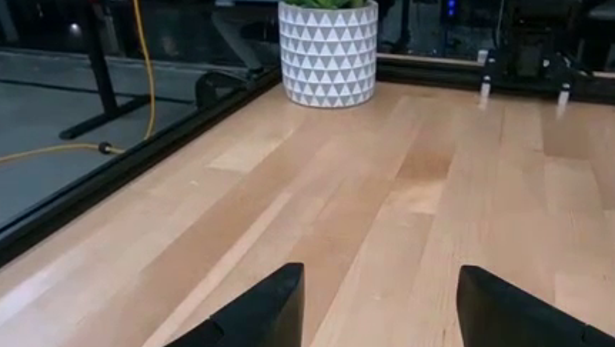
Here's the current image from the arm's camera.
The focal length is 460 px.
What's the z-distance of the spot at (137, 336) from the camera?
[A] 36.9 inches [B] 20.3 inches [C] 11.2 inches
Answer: C
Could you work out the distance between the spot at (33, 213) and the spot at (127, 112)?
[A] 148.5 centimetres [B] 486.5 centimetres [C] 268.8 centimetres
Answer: C
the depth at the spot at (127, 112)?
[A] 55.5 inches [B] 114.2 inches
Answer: B
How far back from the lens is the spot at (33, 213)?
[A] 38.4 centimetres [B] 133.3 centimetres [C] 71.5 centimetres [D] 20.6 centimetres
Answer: A
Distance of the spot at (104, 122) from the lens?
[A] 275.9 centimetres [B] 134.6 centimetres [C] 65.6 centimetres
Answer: A
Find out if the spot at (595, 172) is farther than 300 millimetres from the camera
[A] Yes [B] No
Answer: A
